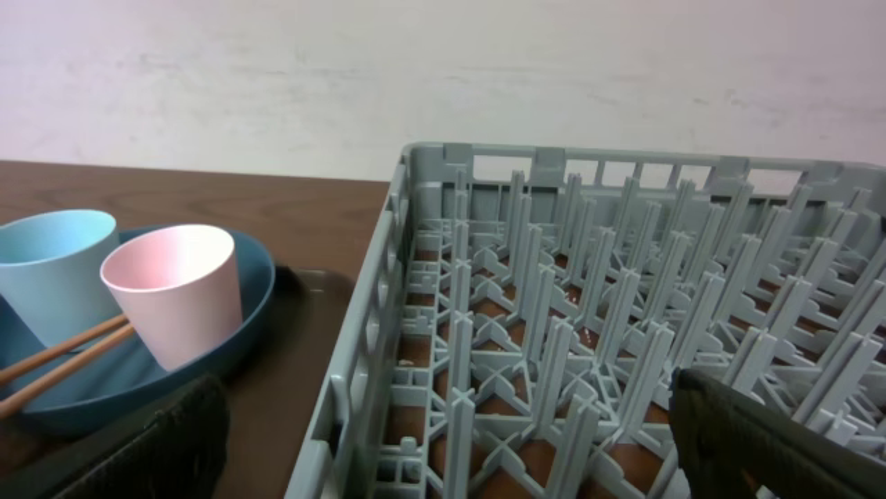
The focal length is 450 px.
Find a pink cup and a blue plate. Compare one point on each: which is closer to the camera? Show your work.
Pink cup: pixel (170, 270), depth ≈ 31.0 cm
Blue plate: pixel (80, 404), depth ≈ 23.2 cm
Depths: 23.2 < 31.0
Answer: blue plate
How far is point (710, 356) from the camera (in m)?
0.328
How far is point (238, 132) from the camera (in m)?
0.593
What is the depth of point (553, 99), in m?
0.539
